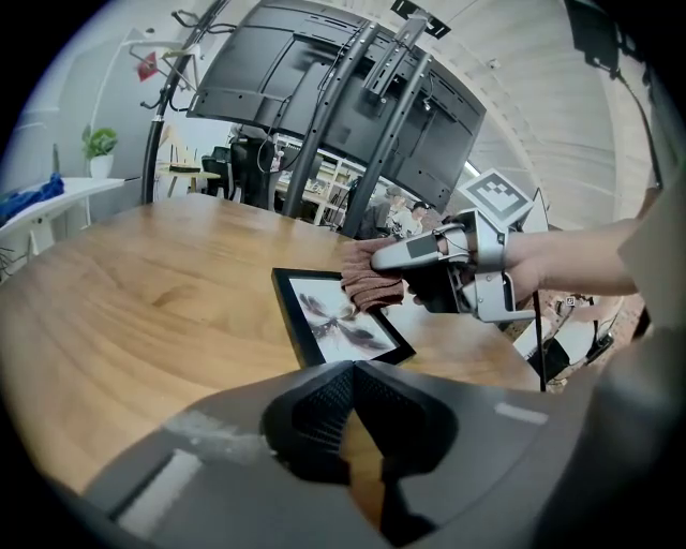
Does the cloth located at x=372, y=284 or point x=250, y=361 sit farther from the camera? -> The cloth located at x=372, y=284
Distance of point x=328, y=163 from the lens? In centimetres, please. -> About 239.5 centimetres
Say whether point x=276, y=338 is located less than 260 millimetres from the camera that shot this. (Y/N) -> Y
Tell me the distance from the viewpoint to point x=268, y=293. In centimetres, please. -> About 16.7 centimetres
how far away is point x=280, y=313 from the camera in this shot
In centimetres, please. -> About 15.0 centimetres
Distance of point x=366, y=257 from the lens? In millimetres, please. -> About 197 millimetres
